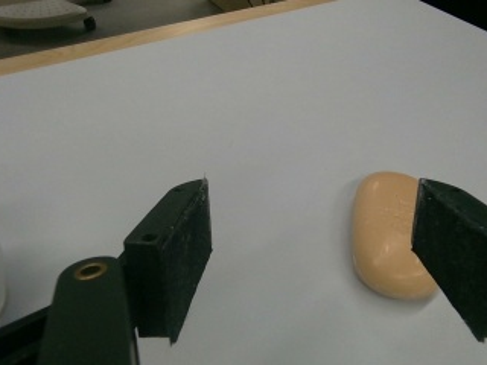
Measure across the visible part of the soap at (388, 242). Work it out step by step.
Physical size ≈ 8.4 cm
Endpoints: (376, 172), (399, 298)
Size in the image = √((399 - 376)² + (298 - 172)²) = 128 px
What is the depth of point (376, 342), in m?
0.179
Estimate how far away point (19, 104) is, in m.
0.289
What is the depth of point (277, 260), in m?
0.207
